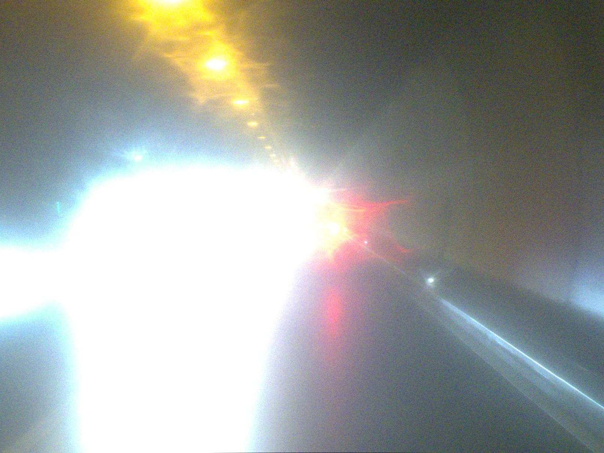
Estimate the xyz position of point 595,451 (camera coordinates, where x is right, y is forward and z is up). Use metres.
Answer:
(1.88, 8.27, -1.43)

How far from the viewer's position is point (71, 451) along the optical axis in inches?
315

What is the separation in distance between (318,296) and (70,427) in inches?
704

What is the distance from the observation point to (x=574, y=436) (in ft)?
27.8

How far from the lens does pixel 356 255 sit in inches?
1045

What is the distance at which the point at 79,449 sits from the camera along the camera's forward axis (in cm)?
810

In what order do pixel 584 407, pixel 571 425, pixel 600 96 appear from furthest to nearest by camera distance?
pixel 600 96 > pixel 584 407 > pixel 571 425

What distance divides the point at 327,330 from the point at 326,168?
3287mm

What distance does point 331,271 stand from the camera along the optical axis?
86.9 ft

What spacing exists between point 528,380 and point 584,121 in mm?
6883

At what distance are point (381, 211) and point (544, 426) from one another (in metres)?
17.0

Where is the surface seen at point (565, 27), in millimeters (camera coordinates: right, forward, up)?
(3502, 17152, 2630)

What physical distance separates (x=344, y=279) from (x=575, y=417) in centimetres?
1731

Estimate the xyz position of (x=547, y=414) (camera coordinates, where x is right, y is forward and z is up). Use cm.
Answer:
(178, 941, -136)

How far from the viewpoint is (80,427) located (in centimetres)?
867

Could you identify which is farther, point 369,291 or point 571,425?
point 369,291

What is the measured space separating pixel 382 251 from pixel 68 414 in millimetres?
17486

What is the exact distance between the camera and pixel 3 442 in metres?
7.59

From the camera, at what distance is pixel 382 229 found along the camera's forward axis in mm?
26416

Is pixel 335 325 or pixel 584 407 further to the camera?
pixel 335 325

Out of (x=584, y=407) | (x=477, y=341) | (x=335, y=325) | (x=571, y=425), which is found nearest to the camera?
(x=571, y=425)

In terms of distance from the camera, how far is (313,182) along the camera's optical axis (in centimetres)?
2640

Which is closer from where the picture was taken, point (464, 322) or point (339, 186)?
point (464, 322)
